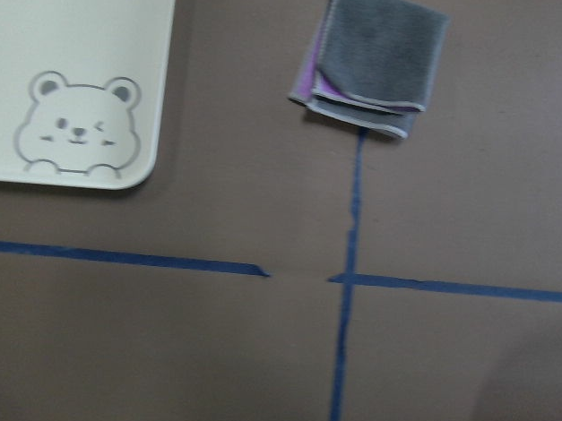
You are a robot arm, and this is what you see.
Give me the depth of the point at 260,147. Answer in inches. No need to be exact. Number only.
16
What's the spatial distance between the point at 260,147 and the point at 439,347 (inches)? No need to be exact. Number only.
10
What is the direct line distance between the point at 99,169 and the point at 385,348 (inches)? No need to be exact. Number only.
12
Please compute the straight-line distance between the point at 405,68 and the point at 164,280. Answer in inches. No need to be exact. Number only.
12
distance camera the point at 164,280
Answer in inches. No need to be exact. Number only.
15
Please tell me the depth of the point at 99,169 as seen from the camera. Answer in inches. No need to be exact. Number only.
15
